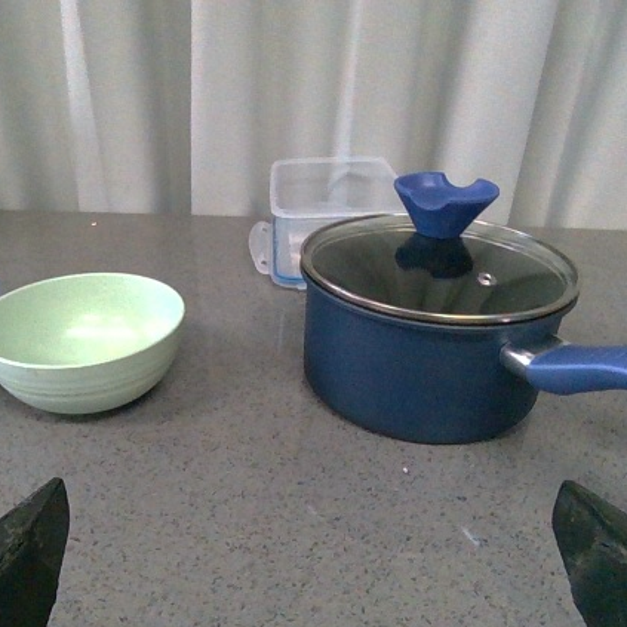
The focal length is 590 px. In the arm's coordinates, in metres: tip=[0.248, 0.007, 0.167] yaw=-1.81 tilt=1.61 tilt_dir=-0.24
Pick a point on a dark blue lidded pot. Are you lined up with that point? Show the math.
Dark blue lidded pot: at (442, 328)
Going straight down, the gripper lands: below the picture
Gap right in the picture ≈ 0.090 m
Gap up in the picture ≈ 0.201 m
Picture right, in the arm's axes = (cos(yaw), sin(yaw)) = (cos(-1.81), sin(-1.81)) = (-0.237, -0.972)
Picture up, in the arm's axes = (-sin(yaw), cos(yaw)) = (0.972, -0.237)
Move = gap right * picture right + gap up * picture up = 0.090 * (-0.237, -0.972) + 0.201 * (0.972, -0.237) = (0.174, -0.135) m
Target = tip + move = (0.248, 0.007) + (0.174, -0.135) = (0.422, -0.128) m
Length of the move = sqrt(0.174^2 + (-0.135)^2) = 0.220 m
Lined up (within 0.02 m)? 0.220 >= 0.02, so no
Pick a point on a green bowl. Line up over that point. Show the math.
Green bowl: at (80, 338)
Going straight down, the gripper lands: below the picture
Gap right in the picture ≈ -0.137 m
Gap up in the picture ≈ 0.317 m
Picture right, in the arm's axes = (cos(yaw), sin(yaw)) = (cos(-1.81), sin(-1.81)) = (-0.237, -0.972)
Picture up, in the arm's axes = (-sin(yaw), cos(yaw)) = (0.972, -0.237)
Move = gap right * picture right + gap up * picture up = -0.137 * (-0.237, -0.972) + 0.317 * (0.972, -0.237) = (0.341, 0.058) m
Target = tip + move = (0.248, 0.007) + (0.341, 0.058) = (0.589, 0.065) m
Length of the move = sqrt(0.341^2 + 0.058^2) = 0.346 m
Lined up to begin with (within 0.02 m)? 0.346 >= 0.02, so no
